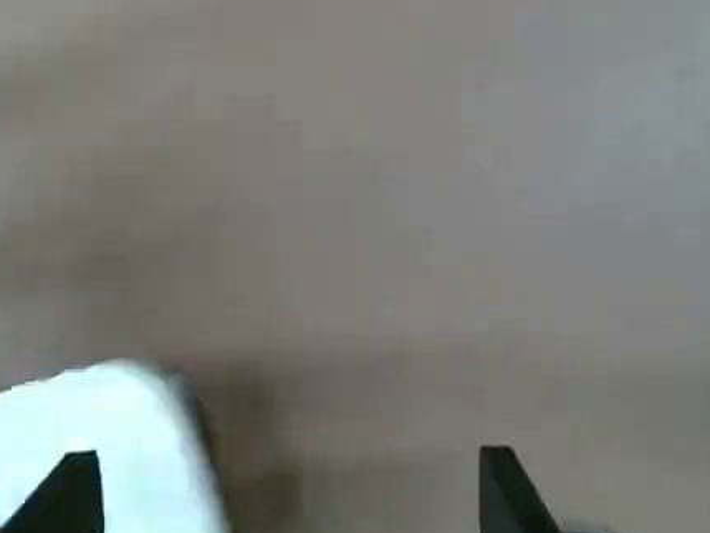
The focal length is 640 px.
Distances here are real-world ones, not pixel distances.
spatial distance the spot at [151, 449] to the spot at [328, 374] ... 8.2 cm
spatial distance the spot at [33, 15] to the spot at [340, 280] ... 21.4 cm
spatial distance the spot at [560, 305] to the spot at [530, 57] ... 10.5 cm
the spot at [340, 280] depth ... 29.0 cm
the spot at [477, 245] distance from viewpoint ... 27.6 cm
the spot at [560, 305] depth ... 27.0 cm
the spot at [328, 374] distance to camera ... 29.3 cm
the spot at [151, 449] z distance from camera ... 26.7 cm
